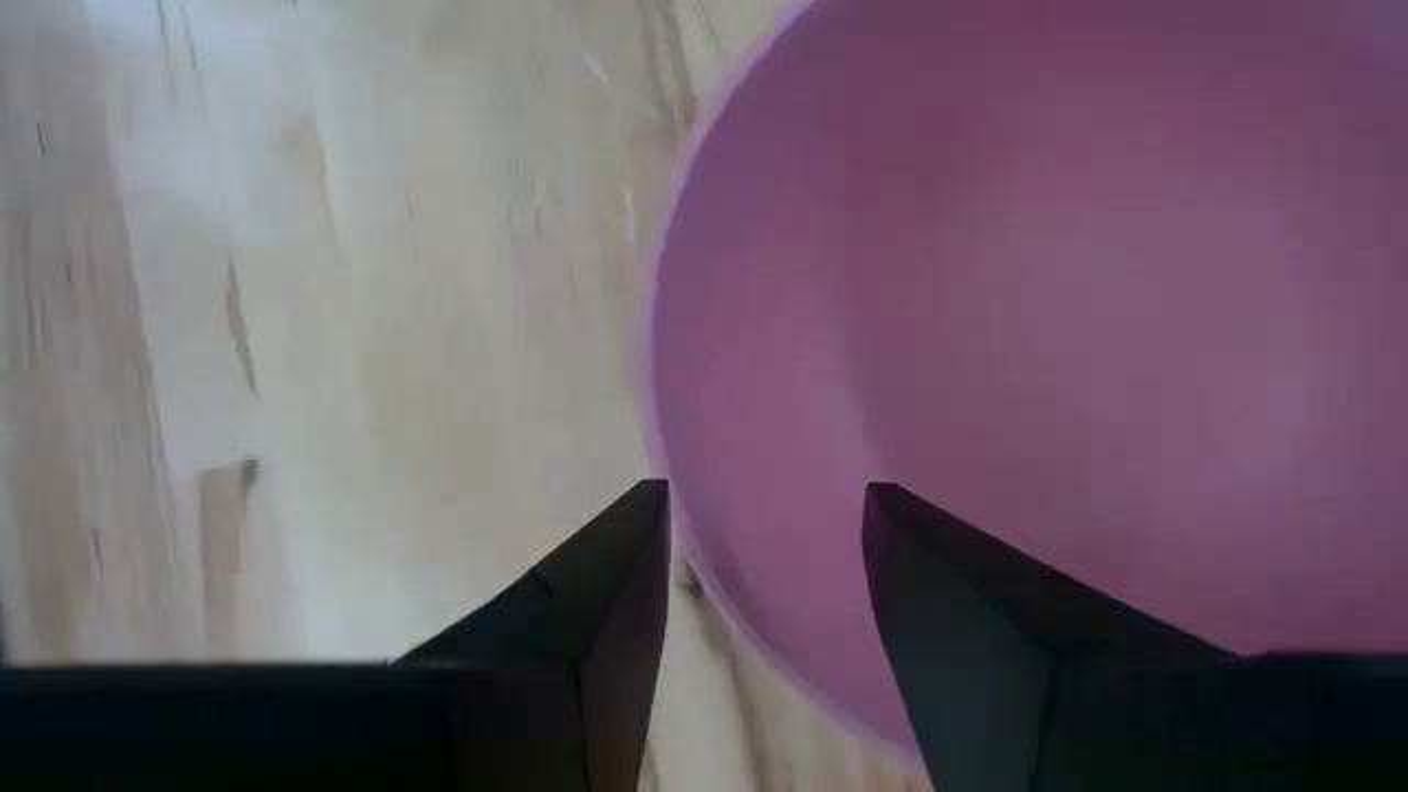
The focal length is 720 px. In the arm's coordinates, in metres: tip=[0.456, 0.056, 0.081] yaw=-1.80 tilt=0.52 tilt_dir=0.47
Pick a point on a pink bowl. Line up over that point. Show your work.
Pink bowl: at (1028, 298)
Going straight down, the gripper lands at: (851, 472)
Offset right in the image ≈ 0.042 m
Offset up in the image ≈ 0.043 m
Image right, in the arm's axes = (cos(yaw), sin(yaw)) = (cos(-1.80), sin(-1.80)) = (-0.227, -0.974)
Image up, in the arm's axes = (-sin(yaw), cos(yaw)) = (0.974, -0.227)
Move = offset right × image right + offset up × image up = 0.042 × (-0.227, -0.974) + 0.043 × (0.974, -0.227) = (0.032, -0.051) m
Goal = tip + move = (0.456, 0.056) + (0.032, -0.051) = (0.488, 0.005) m
Length of the move = √(0.032² + (-0.051)²) = 0.060 m
Already lined up (within 0.02 m)? 0.060 ≥ 0.02, so no
